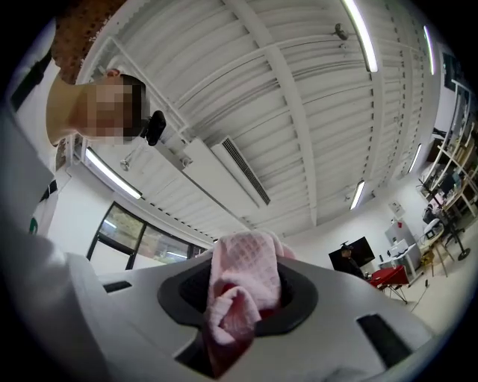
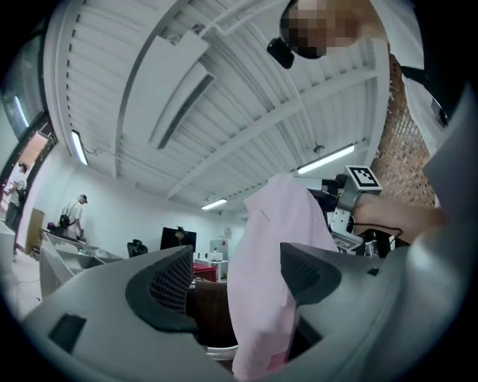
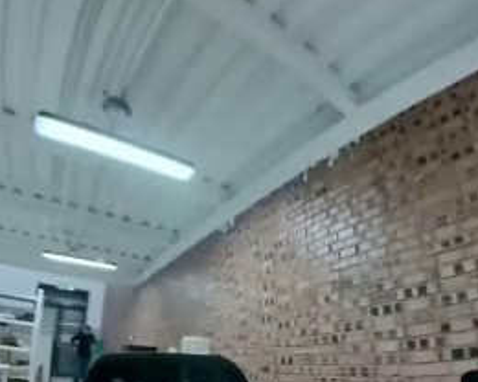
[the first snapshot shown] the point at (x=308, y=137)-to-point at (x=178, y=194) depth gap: 0.87m
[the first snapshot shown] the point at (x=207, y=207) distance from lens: 2.54m
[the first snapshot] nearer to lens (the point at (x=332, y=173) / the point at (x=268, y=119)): the point at (x=268, y=119)
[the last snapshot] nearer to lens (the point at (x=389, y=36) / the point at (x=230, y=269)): the point at (x=389, y=36)
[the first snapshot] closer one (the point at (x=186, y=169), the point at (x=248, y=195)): the point at (x=186, y=169)
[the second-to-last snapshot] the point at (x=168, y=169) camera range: 2.60m
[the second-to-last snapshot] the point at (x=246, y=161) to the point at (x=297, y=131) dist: 1.21m
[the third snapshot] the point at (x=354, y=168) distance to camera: 1.69m
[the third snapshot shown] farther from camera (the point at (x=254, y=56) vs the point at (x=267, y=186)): the point at (x=267, y=186)
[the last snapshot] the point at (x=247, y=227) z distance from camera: 2.54m
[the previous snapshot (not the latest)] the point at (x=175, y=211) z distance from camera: 3.81m
